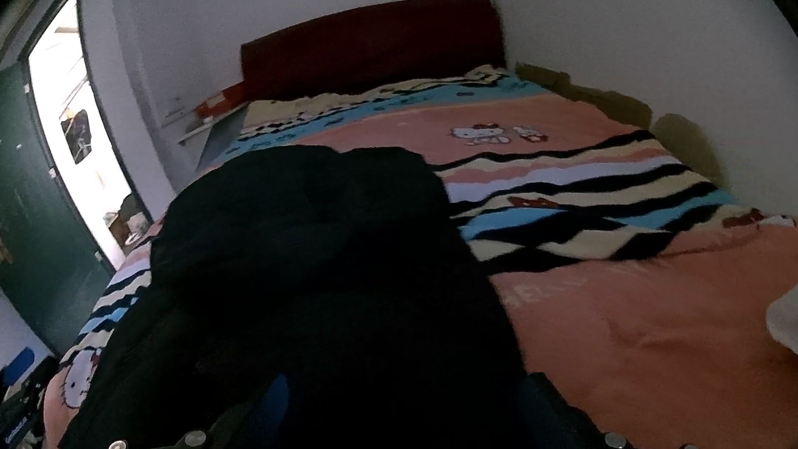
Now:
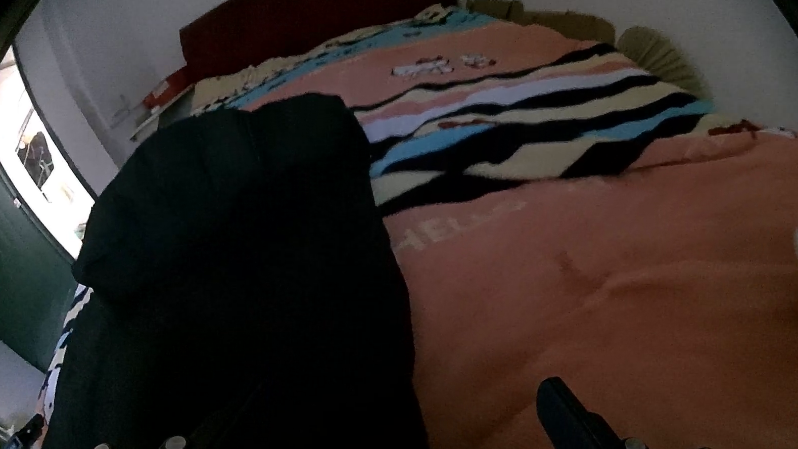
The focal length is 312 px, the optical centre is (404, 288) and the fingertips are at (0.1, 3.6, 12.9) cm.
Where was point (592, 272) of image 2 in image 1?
[631, 332]
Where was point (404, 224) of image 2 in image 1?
[501, 285]
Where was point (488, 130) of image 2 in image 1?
[555, 214]
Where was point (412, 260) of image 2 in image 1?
[513, 314]
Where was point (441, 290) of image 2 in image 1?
[531, 338]
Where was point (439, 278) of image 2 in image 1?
[530, 329]
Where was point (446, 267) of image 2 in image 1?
[535, 321]
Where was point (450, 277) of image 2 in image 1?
[537, 329]
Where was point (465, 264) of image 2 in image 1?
[550, 320]
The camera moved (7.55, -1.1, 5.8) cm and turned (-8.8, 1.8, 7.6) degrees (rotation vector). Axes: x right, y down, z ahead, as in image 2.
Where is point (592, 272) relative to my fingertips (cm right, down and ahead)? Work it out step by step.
In image 1: (631, 332)
Lens distortion: too large to triangulate
Depth by eye ≈ 16.4 cm
Right of the camera ≈ 11.3 cm
Down from the camera ≈ -1.0 cm
From the fingertips = (right, down, depth) - fingertips = (11.3, -1.0, 16.4) - (0.1, 3.6, 12.9) = (11.2, -4.6, 3.5) cm
Would the fingertips close on that exact spot? no
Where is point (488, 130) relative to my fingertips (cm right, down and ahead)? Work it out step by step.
In image 1: (555, 214)
Lens distortion: too large to triangulate
Depth by eye ≈ 26.1 cm
Right of the camera ≈ 8.0 cm
Down from the camera ≈ -15.0 cm
From the fingertips = (right, down, depth) - fingertips = (8.0, -15.0, 26.1) - (0.1, 3.6, 12.9) = (7.9, -18.6, 13.2) cm
Would the fingertips close on that exact spot? no
